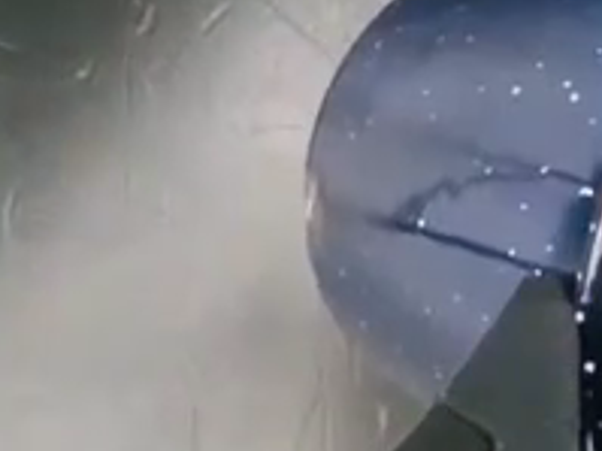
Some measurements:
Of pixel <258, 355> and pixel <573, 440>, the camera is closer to pixel <573, 440>.
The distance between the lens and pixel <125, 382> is 22 centimeters.
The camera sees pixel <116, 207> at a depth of 22 centimeters.
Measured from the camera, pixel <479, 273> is 13 centimeters away.
